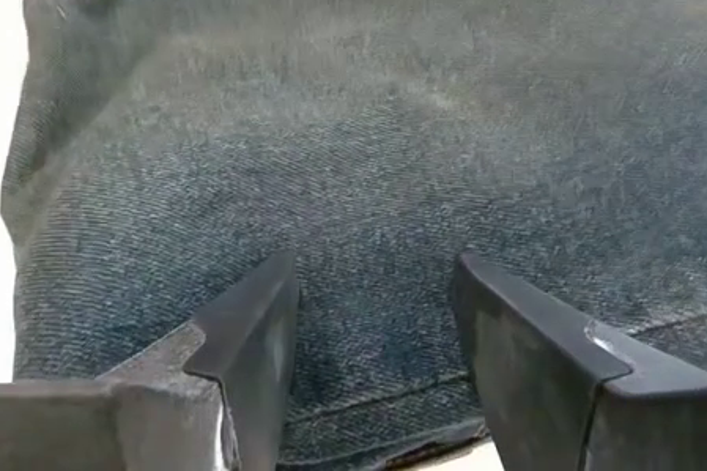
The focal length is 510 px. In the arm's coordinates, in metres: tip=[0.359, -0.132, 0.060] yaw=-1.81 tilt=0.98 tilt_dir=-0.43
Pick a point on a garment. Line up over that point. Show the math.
Garment: pixel (375, 85)
Going straight down, the gripper lands at: (370, 283)
Error right in the image ≈ 0.003 m
Error up in the image ≈ 0.056 m
Image right, in the arm's axes = (cos(yaw), sin(yaw)) = (cos(-1.81), sin(-1.81)) = (-0.237, -0.972)
Image up, in the arm's axes = (-sin(yaw), cos(yaw)) = (0.972, -0.237)
Move = error right · image right + error up · image up = 0.003 · (-0.237, -0.972) + 0.056 · (0.972, -0.237) = (0.054, -0.016) m
New position = tip + move = (0.359, -0.132) + (0.054, -0.016) = (0.413, -0.148) m
Distance to move = √(0.054² + (-0.016)²) = 0.056 m
Lined up before the move (within 0.02 m)? 0.056 ≥ 0.02, so no
